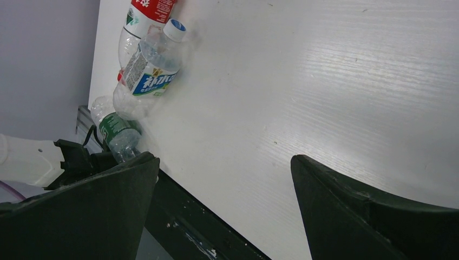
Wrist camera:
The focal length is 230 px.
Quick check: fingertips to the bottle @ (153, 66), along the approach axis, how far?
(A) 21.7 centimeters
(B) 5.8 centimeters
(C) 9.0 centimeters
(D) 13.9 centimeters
(A) 21.7 centimeters
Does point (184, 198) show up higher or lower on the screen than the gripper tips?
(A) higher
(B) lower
(B) lower
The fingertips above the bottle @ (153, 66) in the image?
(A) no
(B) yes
(A) no
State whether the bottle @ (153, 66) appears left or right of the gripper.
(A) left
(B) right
(A) left
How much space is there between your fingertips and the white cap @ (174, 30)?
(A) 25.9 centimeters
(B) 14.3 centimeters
(A) 25.9 centimeters
